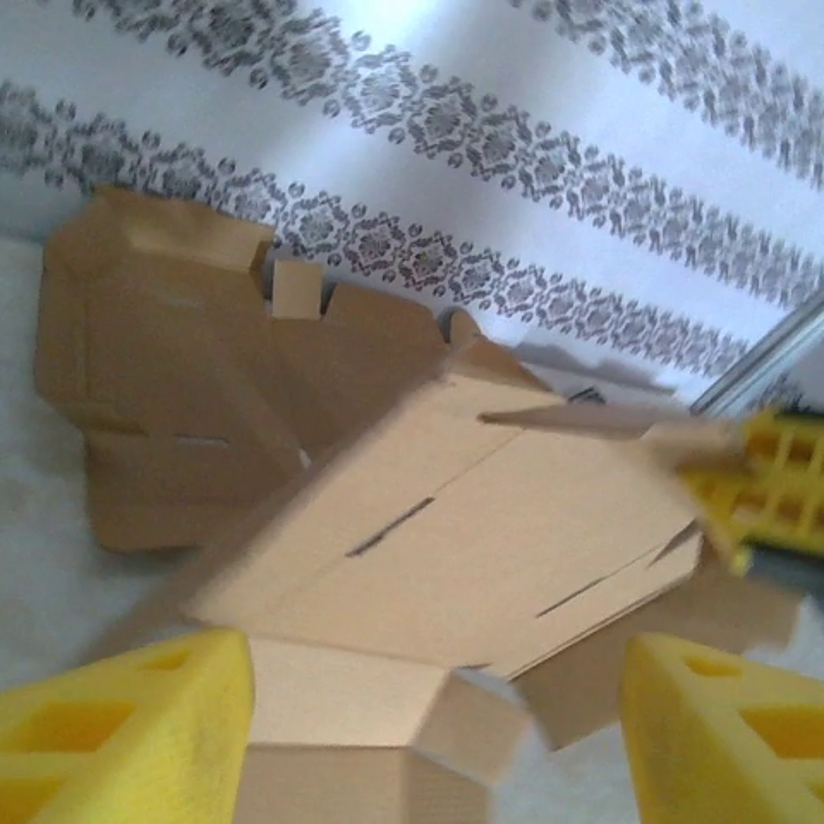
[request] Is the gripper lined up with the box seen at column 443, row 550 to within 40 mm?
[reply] No.
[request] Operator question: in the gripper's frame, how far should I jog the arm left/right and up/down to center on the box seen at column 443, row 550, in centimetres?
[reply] Right: 0.3 cm, down: 8.2 cm.
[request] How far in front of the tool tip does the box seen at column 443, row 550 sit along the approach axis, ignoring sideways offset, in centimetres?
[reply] About 13.5 cm.
